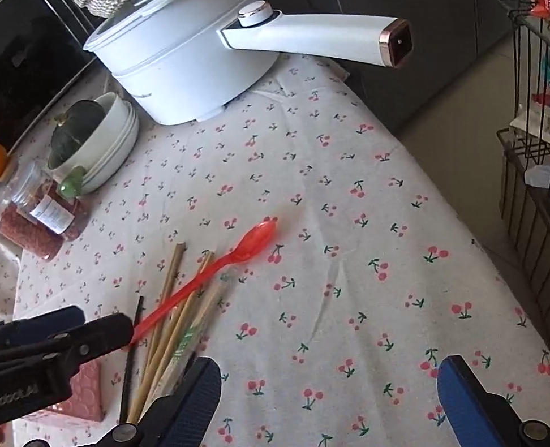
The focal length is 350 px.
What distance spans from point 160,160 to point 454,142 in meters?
0.542

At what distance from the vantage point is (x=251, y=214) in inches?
12.57

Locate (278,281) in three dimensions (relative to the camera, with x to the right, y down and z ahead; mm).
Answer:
(2, 45, 267)

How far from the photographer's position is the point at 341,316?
22.8 cm

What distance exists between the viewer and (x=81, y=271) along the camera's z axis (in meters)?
0.397

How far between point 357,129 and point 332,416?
254 millimetres

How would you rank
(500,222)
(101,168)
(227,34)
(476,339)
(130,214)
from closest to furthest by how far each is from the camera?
(476,339) → (227,34) → (130,214) → (101,168) → (500,222)

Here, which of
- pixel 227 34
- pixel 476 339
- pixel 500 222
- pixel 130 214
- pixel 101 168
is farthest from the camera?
pixel 500 222

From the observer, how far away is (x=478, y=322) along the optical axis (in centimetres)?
18.2

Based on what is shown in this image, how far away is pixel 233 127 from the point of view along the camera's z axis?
40.9 centimetres

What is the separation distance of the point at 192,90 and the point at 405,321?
351mm

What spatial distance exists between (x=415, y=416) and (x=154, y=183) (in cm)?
37.7

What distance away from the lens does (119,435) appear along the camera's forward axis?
0.069m

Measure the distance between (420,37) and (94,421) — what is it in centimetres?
75.8

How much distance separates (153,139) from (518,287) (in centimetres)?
58.4

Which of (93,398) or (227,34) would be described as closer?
(93,398)

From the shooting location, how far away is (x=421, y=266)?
0.220m

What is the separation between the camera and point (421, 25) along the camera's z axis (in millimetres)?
540

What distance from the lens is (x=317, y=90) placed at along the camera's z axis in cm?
38.3

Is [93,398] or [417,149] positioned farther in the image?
[417,149]

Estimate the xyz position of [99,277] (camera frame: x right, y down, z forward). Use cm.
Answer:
(-21.1, 5.6, 37.5)

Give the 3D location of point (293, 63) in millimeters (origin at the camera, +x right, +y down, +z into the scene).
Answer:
(18, -219, 441)

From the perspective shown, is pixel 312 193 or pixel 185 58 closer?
pixel 312 193
